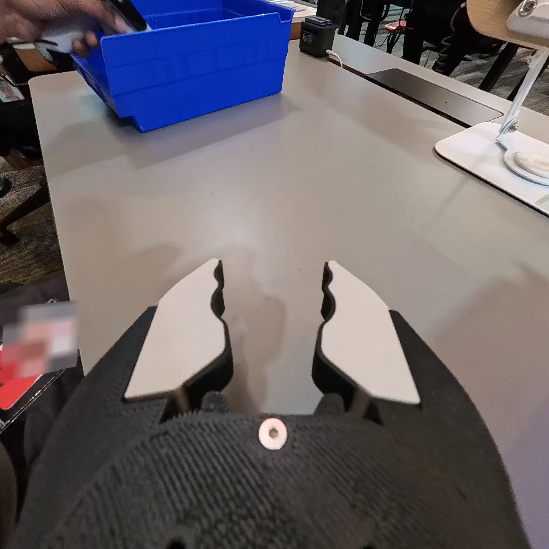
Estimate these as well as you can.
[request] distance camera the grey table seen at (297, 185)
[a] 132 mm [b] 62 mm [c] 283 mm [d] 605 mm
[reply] c
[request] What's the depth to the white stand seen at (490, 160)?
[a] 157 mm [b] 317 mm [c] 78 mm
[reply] b
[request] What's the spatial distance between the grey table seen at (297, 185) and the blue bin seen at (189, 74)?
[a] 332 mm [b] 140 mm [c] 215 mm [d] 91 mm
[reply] c
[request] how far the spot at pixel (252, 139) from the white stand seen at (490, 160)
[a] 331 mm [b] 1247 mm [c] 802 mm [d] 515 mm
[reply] a
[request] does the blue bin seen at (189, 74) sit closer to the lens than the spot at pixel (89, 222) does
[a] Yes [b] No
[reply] b
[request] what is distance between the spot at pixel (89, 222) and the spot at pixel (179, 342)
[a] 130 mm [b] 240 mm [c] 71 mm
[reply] b
